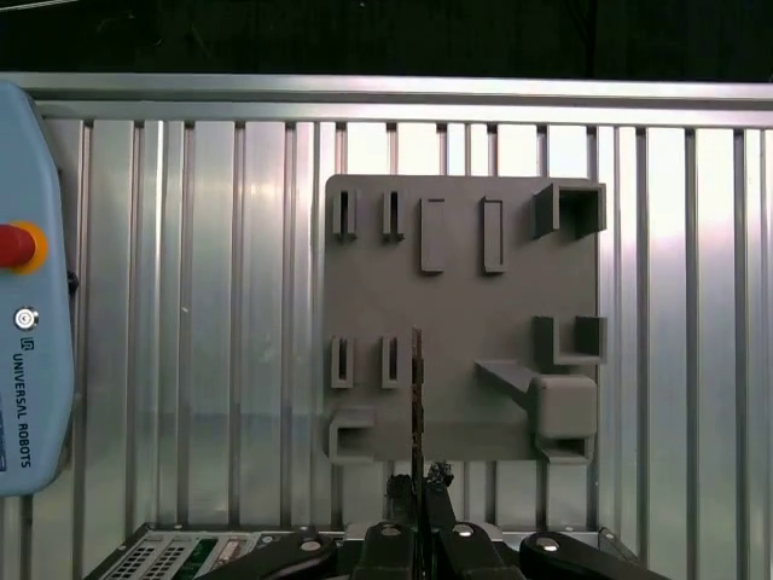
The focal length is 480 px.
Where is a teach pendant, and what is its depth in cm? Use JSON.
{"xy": [25, 289], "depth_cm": 32.8}
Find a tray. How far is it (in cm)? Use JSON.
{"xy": [482, 303], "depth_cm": 36.3}
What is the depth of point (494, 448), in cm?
36.3
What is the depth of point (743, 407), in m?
0.371
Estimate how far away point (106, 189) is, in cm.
36.5
